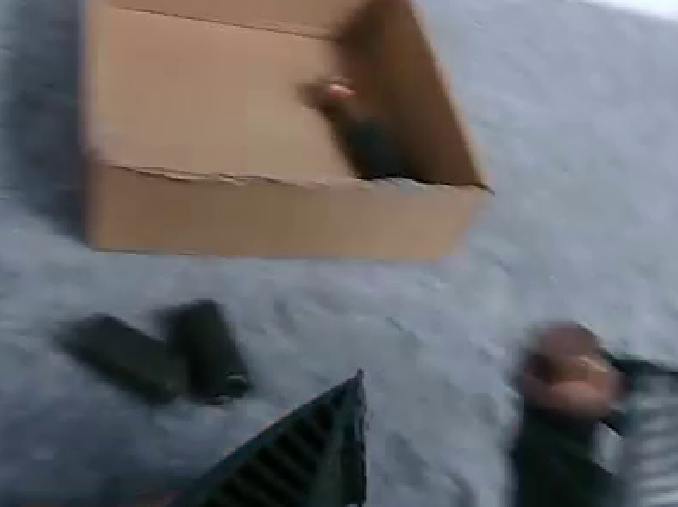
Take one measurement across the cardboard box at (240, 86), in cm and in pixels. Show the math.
True size ≈ 15.2 cm
Edge pixels: (84, 82), (448, 93)
Size in pixels = √((448 - 84)² + (93 - 82)²) = 364 px
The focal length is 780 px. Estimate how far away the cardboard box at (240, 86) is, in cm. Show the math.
Distance = focal length · true size / size in pixels = 780 · 15.2 / 364 = 32.6 cm
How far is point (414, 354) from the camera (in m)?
0.311
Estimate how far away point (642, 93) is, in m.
0.509
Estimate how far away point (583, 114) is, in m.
0.469
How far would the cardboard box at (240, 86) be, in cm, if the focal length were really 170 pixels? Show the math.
Distance = focal length · true size / size in pixels = 170 · 15.2 / 364 = 7.1 cm
